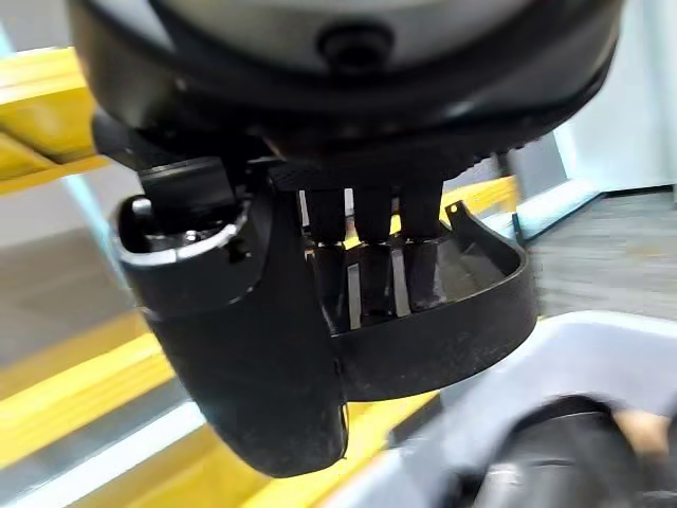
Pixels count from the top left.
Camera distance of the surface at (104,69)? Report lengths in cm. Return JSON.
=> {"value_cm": 4.9}
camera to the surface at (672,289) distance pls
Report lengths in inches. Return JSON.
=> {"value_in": 41.1}
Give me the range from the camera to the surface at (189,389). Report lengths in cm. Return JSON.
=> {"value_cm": 6.9}
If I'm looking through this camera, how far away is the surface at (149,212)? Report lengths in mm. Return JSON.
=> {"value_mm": 57}
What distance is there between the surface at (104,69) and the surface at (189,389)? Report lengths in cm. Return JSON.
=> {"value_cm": 6.1}
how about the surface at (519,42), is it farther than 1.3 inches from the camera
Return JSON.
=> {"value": true}
